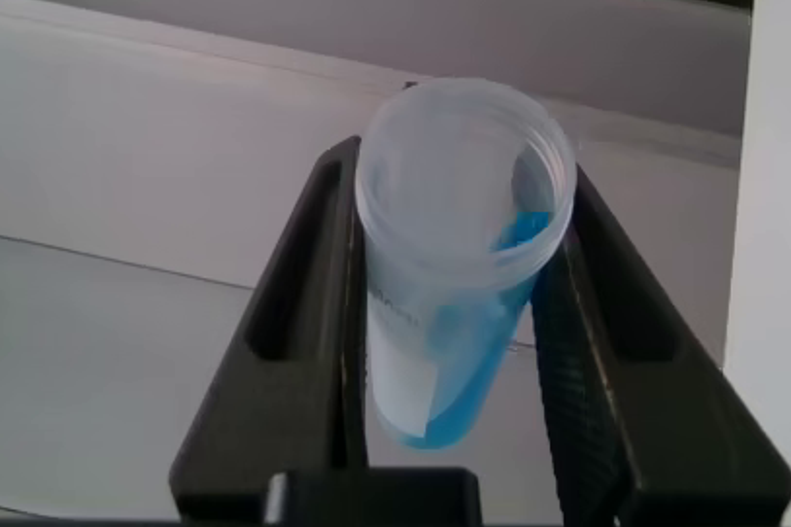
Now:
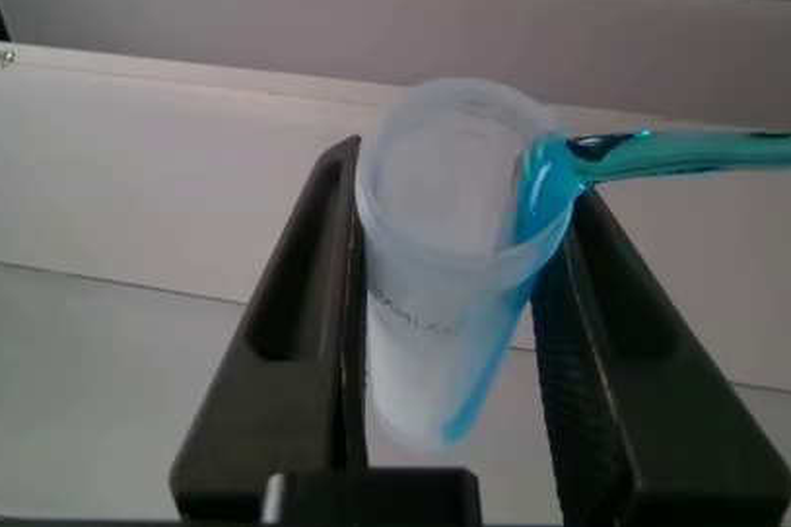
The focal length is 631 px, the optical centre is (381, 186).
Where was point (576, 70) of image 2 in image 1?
[517, 59]
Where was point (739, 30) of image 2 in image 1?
[672, 33]
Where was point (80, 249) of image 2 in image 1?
out of view
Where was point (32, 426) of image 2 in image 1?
out of view
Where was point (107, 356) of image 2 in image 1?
[20, 320]
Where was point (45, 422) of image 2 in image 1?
out of view
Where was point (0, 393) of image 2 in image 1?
out of view
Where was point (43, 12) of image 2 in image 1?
out of view
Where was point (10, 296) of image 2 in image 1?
out of view
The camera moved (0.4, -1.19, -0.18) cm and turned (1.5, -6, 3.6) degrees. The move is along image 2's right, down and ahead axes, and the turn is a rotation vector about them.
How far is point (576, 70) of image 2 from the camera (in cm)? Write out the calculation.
Same point in image 1: (517, 59)
Lens distortion: small
Corrected for the turn = (517, 59) rotated by (-1.5, 6, -3.6) degrees = (579, 62)
Parallax in y = 62 - 70 = -8 px, too small to triangulate
Depth ≈ 99.8 cm
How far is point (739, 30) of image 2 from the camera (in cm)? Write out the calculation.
Same point in image 1: (672, 33)
Lens distortion: small
Corrected for the turn = (672, 33) rotated by (-1.5, 6, -3.6) degrees = (744, 21)
Parallax in y = 21 - 30 = -9 px, too small to triangulate
Depth ≈ 93.0 cm
